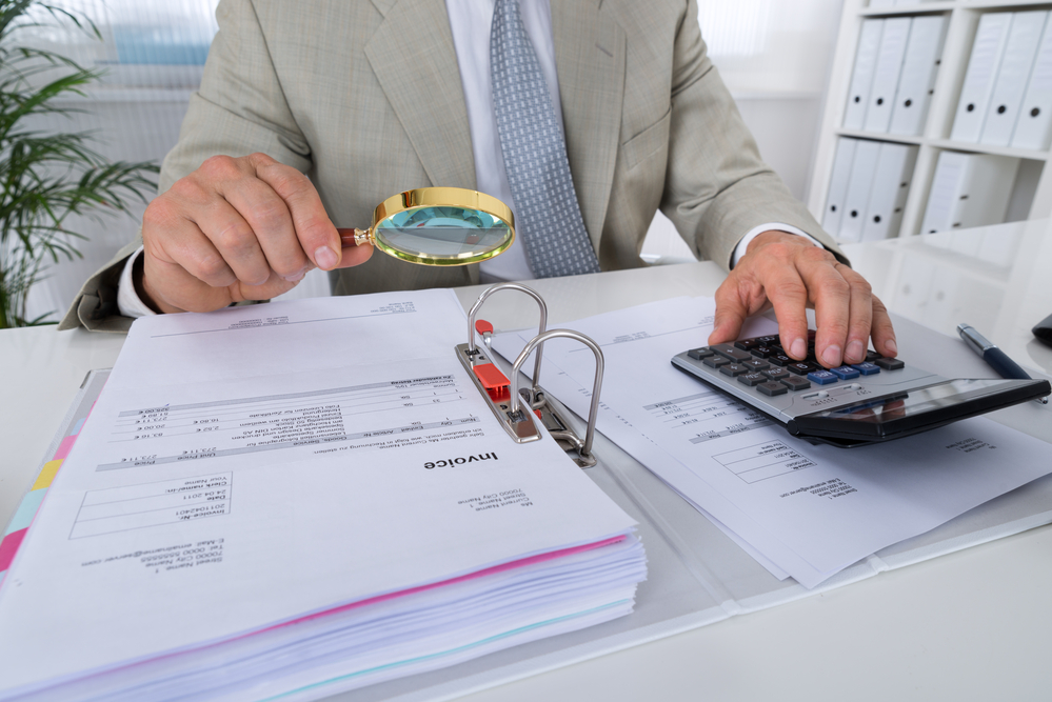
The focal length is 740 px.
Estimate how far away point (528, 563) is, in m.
0.306
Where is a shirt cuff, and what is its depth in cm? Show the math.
Pixel: (767, 228)
Opposite edges: (734, 247), (806, 232)
Span in pixels = sqrt((806 - 734)**2 + (247 - 232)**2) = 74 px
True span ~ 7.4 cm
Depth = focal length * true span / span in pixels = 740 * 7.4 / 74 = 74.0 cm
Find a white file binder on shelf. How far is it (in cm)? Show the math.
Pixel: (1013, 77)
Opposite edges: (992, 144), (1033, 12)
Span in pixels = sqrt((1033 - 992)**2 + (144 - 12)**2) = 138 px
True span ~ 28.2 cm
Depth = focal length * true span / span in pixels = 740 * 28.2 / 138 = 151.2 cm
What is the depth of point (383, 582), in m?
0.287
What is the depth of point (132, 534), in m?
0.304
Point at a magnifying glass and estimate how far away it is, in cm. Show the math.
Pixel: (438, 227)
Opposite edges: (339, 229), (514, 225)
Span in pixels = sqrt((514 - 339)**2 + (229 - 225)**2) = 175 px
True span ~ 11.0 cm
Depth = focal length * true span / span in pixels = 740 * 11.0 / 175 = 46.5 cm
